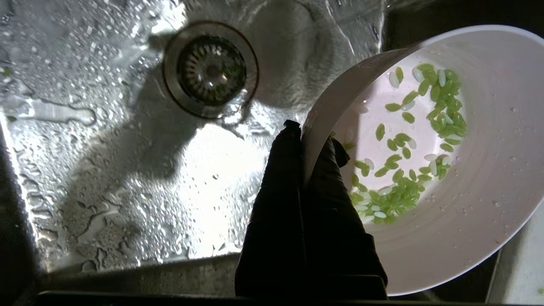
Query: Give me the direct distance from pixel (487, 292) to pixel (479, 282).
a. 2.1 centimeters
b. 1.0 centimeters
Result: b. 1.0 centimeters
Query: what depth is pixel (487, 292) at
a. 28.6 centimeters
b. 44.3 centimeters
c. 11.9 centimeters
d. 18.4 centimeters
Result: a. 28.6 centimeters
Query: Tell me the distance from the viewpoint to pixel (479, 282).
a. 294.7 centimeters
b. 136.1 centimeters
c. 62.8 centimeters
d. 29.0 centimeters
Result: d. 29.0 centimeters
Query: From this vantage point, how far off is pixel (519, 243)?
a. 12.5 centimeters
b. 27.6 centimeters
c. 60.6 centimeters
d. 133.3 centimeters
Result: b. 27.6 centimeters
